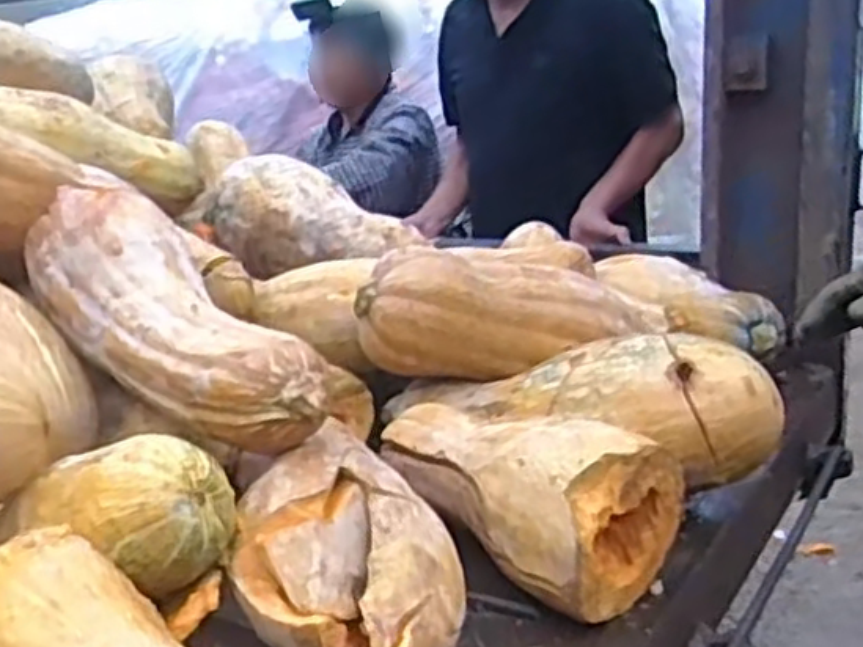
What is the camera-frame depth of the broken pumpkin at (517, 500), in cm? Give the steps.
Opposite edges: (384, 426), (664, 566)
Actual span across the line of sight ≈ 23.7 cm
Span in the image = √((664 − 384)² + (566 − 426)²) = 313 px
Focal length ≈ 1010 px
Depth = focal length × actual span / span in the image = 1010 × 23.7 / 313 = 76.5 cm
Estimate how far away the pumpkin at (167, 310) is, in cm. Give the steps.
Opposite edges: (44, 213), (297, 445)
Actual span across the line of sight ≈ 26.5 cm
Span in the image = √((297 − 44)² + (445 − 213)²) = 343 px
Depth = focal length × actual span / span in the image = 1010 × 26.5 / 343 = 78.0 cm
